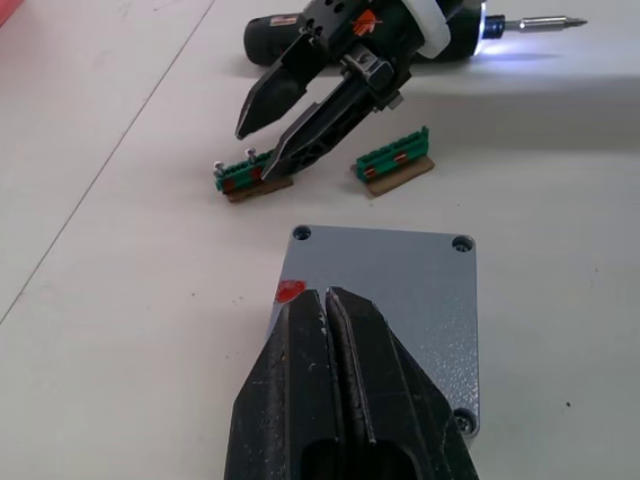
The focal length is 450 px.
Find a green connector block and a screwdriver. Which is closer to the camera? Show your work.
Green connector block: at (385, 160), depth ≈ 26.2 cm
Screwdriver: at (268, 34), depth ≈ 33.6 cm
Comparison: 26.2 < 33.6
Closer: green connector block
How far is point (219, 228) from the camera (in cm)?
27.0
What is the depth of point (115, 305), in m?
0.25
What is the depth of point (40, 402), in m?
0.22
